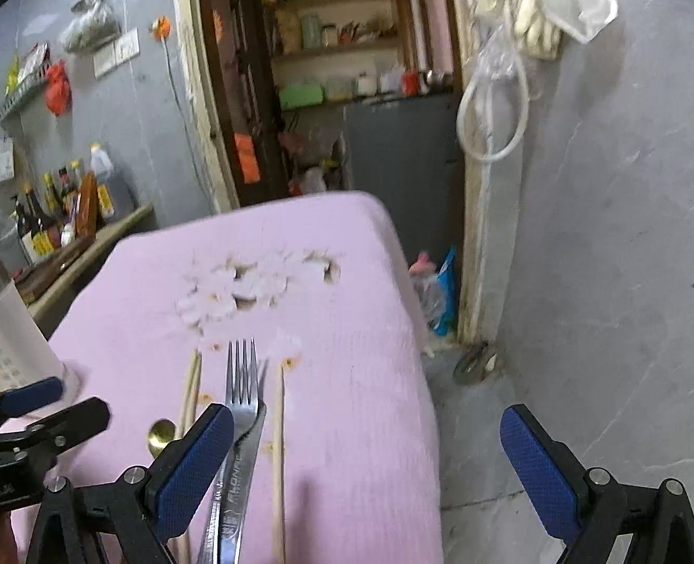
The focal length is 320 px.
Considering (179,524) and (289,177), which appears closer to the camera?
(179,524)

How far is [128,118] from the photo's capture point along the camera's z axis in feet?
2.184

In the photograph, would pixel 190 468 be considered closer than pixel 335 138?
Yes

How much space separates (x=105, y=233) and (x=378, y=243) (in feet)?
2.485

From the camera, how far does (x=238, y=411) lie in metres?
0.184

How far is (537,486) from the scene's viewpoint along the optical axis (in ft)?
0.226

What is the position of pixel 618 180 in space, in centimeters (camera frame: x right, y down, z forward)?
(45.3, -19.1, 37.6)

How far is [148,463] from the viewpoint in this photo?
0.507 feet

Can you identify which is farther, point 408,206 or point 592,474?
point 408,206

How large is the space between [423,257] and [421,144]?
0.467m

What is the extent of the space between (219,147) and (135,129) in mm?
276

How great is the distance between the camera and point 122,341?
0.902 feet

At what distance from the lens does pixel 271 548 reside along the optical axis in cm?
11.0

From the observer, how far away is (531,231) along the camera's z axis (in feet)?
2.469

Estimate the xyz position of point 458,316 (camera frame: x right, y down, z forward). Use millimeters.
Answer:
(431, 128, 1187)

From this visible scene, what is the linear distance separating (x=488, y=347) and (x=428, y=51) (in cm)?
160.0

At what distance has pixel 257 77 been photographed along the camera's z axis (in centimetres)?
131.8

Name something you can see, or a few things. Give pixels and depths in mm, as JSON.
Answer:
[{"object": "table knife", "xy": [238, 496], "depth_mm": 135}, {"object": "grey floor", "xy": [488, 459], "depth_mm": 763}, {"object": "steel fork", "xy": [244, 397], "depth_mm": 194}]
